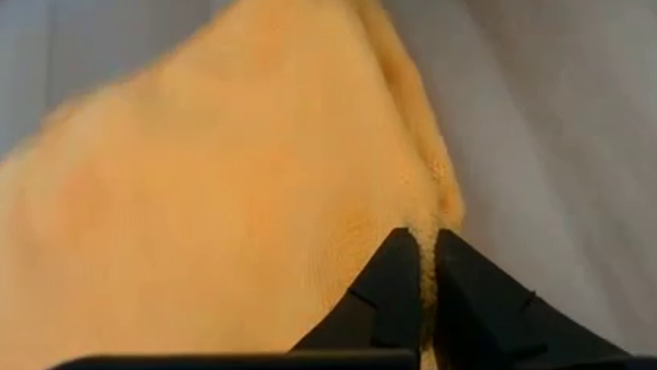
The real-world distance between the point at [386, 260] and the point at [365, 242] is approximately 2 inches.
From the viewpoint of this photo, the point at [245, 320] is 6 inches away.
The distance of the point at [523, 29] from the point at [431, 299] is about 4 inches.
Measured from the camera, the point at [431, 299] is 4 inches away.
